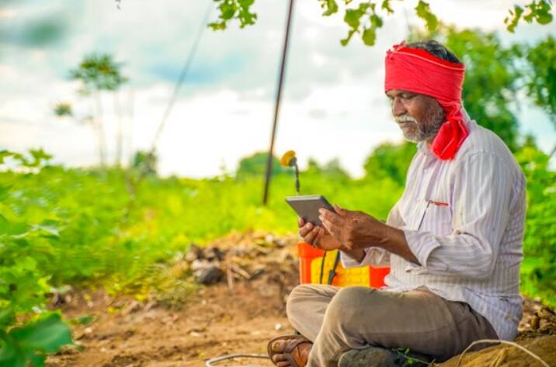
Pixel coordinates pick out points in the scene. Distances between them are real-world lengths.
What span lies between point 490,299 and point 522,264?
280cm

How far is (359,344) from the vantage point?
328 centimetres

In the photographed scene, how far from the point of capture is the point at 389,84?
3502 mm

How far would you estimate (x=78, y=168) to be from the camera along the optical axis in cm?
880

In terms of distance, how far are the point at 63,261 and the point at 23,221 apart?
6.80ft

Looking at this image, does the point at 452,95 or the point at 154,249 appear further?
the point at 154,249

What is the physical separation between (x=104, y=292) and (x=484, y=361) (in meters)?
4.98

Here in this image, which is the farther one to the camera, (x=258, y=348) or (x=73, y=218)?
(x=73, y=218)

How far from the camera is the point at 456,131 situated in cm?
330

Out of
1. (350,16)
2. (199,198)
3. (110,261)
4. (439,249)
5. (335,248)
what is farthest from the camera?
(199,198)

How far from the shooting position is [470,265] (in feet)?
10.1

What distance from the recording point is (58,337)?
2.63 m

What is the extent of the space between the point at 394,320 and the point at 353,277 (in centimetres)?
112

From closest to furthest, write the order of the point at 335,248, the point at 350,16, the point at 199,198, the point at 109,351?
the point at 335,248, the point at 350,16, the point at 109,351, the point at 199,198

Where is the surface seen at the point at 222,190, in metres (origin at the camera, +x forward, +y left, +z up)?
(9.73, 0.64, -0.08)

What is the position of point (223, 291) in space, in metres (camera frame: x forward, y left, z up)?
(6.83, 0.44, -0.88)

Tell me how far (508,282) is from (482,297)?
0.13m

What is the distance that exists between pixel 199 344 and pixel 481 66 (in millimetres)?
5789

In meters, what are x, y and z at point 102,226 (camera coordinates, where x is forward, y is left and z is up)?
(7.36, 1.54, -0.37)

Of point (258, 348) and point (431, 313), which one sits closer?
point (431, 313)

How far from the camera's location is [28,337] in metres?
2.69

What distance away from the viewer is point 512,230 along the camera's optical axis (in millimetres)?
3285

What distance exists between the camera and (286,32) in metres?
7.89
